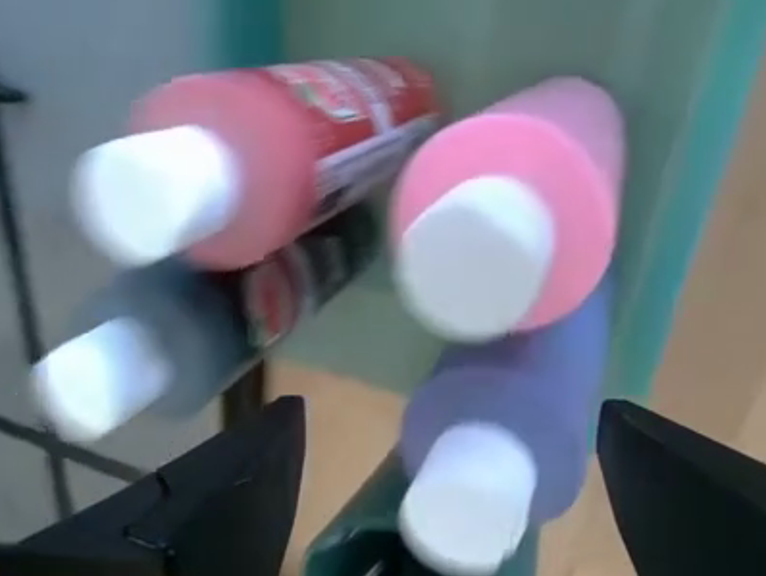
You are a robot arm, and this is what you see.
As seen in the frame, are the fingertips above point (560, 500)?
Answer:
yes
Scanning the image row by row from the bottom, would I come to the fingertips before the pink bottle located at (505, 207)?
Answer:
yes
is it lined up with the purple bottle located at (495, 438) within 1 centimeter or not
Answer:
no
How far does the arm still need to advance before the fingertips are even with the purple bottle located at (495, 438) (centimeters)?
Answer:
2.8 centimeters
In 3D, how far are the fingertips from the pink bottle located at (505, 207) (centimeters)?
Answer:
4.1 centimeters
